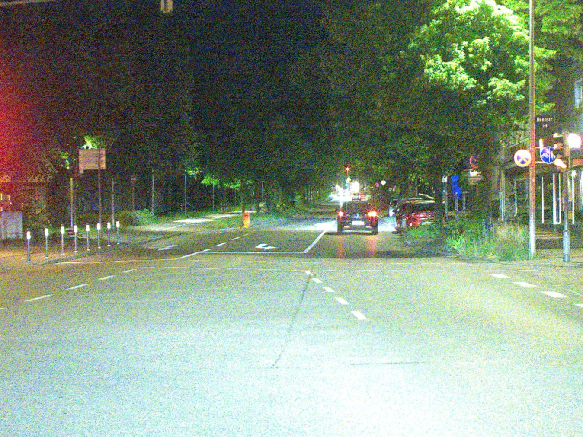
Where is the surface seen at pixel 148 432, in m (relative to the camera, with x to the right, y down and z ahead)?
(-0.92, 1.37, 9.56)

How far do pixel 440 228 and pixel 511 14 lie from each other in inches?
772

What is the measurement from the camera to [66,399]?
36.6ft

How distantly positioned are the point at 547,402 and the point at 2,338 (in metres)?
6.91

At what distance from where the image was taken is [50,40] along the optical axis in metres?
57.7

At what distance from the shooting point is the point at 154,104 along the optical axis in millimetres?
68437

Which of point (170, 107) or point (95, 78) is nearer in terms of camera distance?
point (95, 78)

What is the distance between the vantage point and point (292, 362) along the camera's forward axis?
13654 mm

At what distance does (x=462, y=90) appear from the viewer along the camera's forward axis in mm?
43490

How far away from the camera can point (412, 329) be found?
57.6 feet

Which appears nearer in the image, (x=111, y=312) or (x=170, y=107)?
(x=111, y=312)

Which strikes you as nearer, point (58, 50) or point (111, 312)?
point (111, 312)

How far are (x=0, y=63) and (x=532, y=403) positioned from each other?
49.5 meters

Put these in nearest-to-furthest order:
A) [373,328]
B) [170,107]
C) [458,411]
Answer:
[458,411] < [373,328] < [170,107]

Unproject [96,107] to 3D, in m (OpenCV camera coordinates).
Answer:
(-7.94, -4.49, 60.51)

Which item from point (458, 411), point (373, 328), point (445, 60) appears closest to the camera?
point (458, 411)

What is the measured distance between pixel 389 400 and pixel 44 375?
3248 millimetres

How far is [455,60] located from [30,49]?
78.5 ft

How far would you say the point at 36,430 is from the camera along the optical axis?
9.69 m

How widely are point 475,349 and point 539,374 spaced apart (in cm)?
232

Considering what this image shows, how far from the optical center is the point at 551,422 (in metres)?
10.2

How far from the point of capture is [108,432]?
9.58 meters

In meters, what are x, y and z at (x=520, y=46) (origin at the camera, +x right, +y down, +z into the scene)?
(6.11, -4.56, 39.57)
